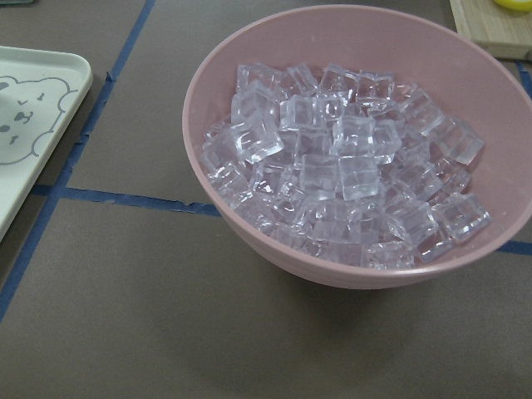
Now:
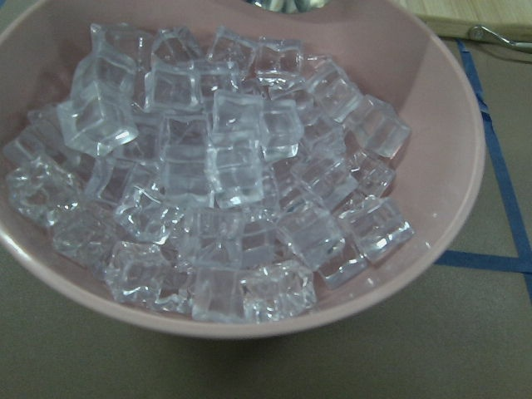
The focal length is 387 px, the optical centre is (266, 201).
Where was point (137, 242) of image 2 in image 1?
[287, 223]
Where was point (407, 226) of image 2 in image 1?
[487, 215]
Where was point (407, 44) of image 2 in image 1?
[482, 75]
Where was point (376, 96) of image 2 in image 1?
[455, 115]
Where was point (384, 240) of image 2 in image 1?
[467, 226]
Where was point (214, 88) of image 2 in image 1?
[327, 111]
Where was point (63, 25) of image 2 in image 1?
[222, 67]
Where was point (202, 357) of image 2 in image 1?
[319, 315]
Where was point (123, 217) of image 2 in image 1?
[277, 205]
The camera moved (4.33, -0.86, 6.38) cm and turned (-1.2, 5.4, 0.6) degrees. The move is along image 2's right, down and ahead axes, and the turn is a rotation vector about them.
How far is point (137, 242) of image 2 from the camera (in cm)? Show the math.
In image 1: (287, 223)
Lens distortion: small
With the camera's turn undone = (287, 223) rotated by (1.2, -5.4, -0.6) degrees = (251, 215)
Disparity in x = 251 - 137 = 114 px
Pixels from centre = 251 - 266 = -15 px
Depth = (focal length * move right - pixels from centre * move ahead) / disparity = (387 * 4.33 - (-15) * 6.38) / 114 = (1675.71 - (-95.7)) / 114 = 1771.41 / 114 = 15.5 cm
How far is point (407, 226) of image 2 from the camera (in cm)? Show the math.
In image 1: (487, 215)
Lens distortion: small
With the camera's turn undone = (487, 215) rotated by (1.2, -5.4, -0.6) degrees = (441, 204)
Disparity in x = 441 - 407 = 34 px
Pixels from centre = 441 - 266 = 175 px
Depth = (focal length * move right - pixels from centre * move ahead) / disparity = (387 * 4.33 - 175 * 6.38) / 34 = (1675.71 - 1116.5) / 34 = 559.21 / 34 = 16.4 cm
